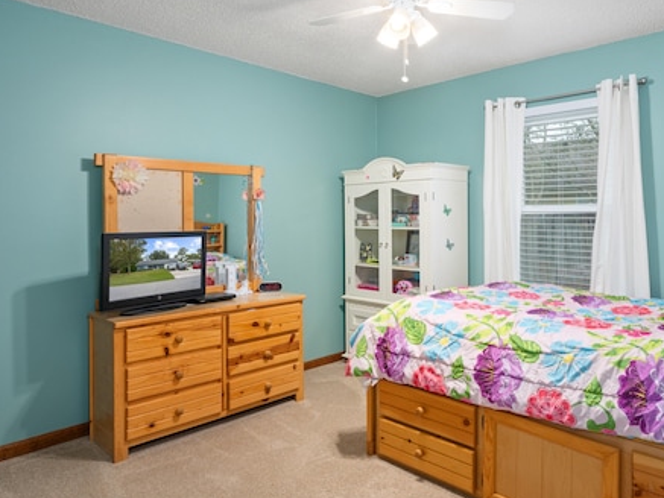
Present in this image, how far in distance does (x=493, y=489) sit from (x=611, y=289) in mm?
1716

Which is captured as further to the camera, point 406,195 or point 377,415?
point 406,195

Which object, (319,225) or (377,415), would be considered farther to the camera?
(319,225)

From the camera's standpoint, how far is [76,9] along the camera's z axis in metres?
3.12

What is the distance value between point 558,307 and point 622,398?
90 centimetres

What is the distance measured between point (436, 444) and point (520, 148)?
94.9 inches

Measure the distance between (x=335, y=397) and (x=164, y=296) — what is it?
1.42 m

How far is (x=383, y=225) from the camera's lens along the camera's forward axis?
4.36 metres

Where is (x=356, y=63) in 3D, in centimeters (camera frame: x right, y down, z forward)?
(20, -147, 390)

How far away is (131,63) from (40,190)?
3.32ft

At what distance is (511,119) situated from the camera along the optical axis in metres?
3.78

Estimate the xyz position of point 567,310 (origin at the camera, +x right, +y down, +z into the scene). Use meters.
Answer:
(1.26, 0.33, 2.53)

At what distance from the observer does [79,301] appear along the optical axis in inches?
131

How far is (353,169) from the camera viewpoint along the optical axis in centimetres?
483

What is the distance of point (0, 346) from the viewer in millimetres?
3065

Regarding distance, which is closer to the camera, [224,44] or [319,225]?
[224,44]

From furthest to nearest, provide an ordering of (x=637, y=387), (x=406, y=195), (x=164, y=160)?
(x=406, y=195) → (x=164, y=160) → (x=637, y=387)

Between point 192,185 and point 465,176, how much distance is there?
2.21 m

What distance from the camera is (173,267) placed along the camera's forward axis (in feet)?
11.0

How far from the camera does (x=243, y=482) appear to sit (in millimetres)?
2628

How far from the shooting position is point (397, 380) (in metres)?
2.61

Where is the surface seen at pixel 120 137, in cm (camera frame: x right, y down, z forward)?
(-136, -73, 343)

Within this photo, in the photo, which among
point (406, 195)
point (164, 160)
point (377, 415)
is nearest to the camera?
point (377, 415)
